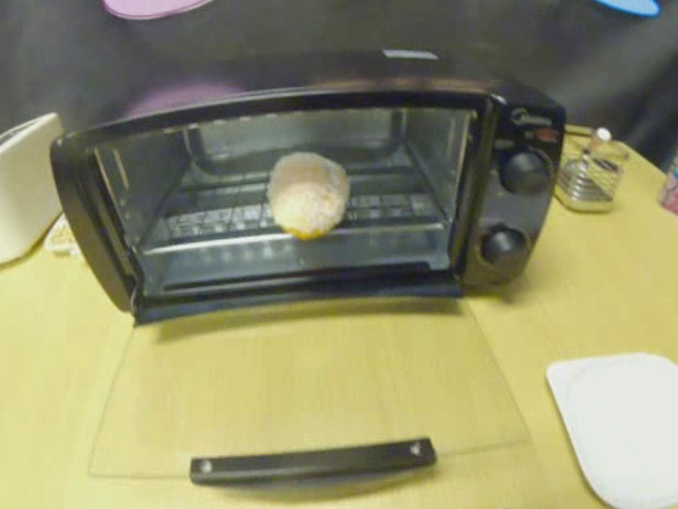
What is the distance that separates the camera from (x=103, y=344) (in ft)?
1.151

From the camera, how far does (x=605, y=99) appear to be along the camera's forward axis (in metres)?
0.717

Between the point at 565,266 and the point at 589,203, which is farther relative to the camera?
the point at 589,203

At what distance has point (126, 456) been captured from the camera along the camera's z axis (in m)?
0.250

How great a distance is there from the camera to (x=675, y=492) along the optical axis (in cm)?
18.8

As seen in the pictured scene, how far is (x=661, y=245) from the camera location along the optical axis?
46.9 centimetres

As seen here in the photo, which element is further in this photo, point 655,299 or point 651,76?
point 651,76

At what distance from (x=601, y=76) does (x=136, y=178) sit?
0.804m

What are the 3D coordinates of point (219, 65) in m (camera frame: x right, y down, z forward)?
(-0.118, -0.214, 0.382)

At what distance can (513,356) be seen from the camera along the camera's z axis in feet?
1.033

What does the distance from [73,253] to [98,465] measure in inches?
13.49

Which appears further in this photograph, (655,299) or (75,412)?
(655,299)

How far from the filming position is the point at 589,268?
42.0 centimetres

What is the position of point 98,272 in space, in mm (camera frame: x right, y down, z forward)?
(-189, 5, 314)

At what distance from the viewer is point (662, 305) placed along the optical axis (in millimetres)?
365

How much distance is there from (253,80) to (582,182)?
41.9cm

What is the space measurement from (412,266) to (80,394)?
29.7 centimetres

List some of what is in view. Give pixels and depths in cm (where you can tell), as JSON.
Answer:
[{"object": "dark door handle", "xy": [311, 460], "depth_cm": 20.7}, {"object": "wire rack", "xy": [229, 221]}, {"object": "small wire holder", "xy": [590, 180]}]
